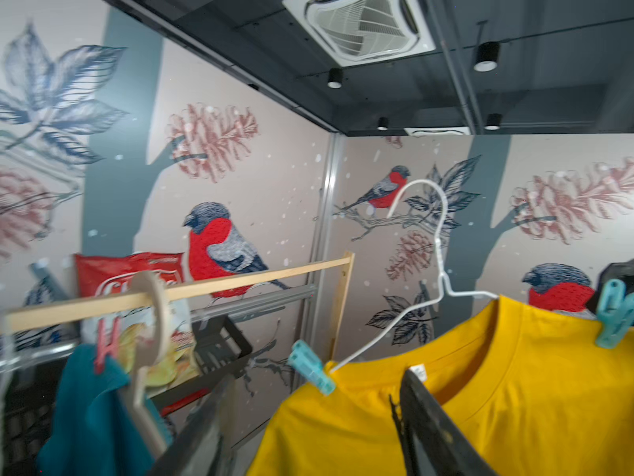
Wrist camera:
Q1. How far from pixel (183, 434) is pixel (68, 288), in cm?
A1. 54.8

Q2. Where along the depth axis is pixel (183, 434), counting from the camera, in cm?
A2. 6.5

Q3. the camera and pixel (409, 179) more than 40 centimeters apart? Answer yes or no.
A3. Yes

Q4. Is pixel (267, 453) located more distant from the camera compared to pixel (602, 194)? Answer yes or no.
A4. No

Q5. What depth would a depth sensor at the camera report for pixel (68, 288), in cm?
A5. 45.0

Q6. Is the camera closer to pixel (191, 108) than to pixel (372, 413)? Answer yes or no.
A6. No

